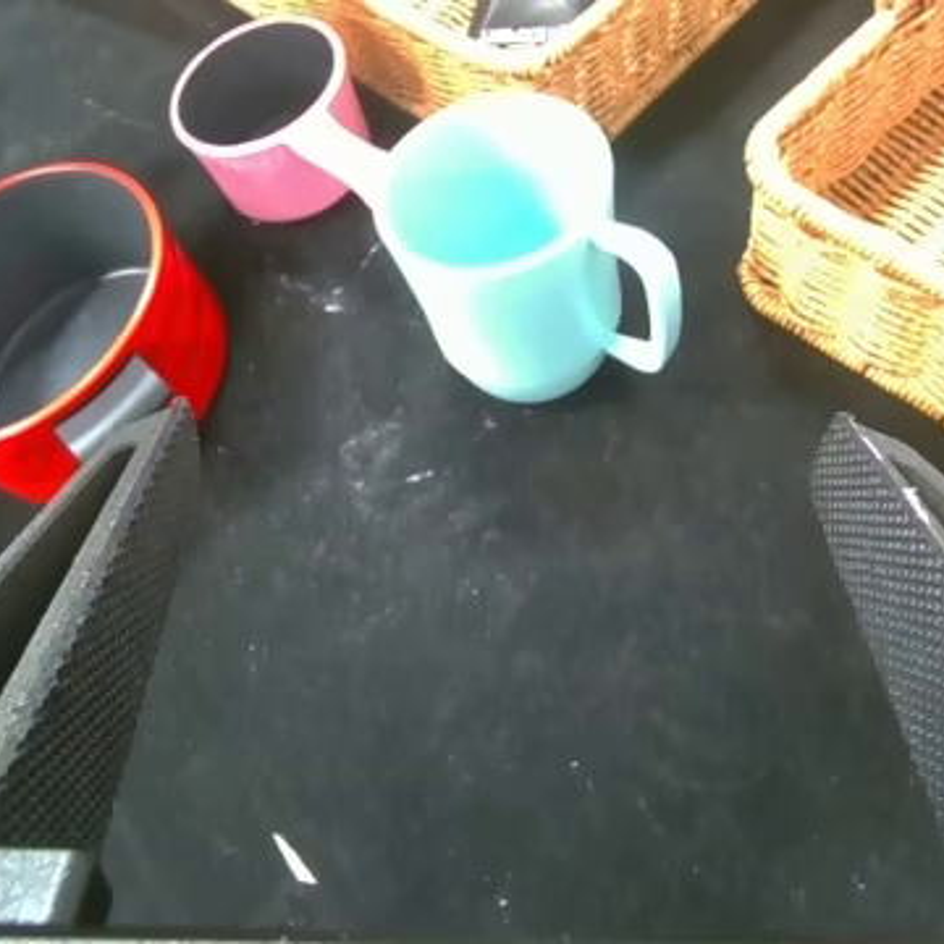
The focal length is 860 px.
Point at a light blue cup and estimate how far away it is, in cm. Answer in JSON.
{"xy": [486, 195], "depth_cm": 31.2}
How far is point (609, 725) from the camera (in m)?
0.291
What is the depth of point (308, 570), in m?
0.346
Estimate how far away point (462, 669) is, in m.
0.312
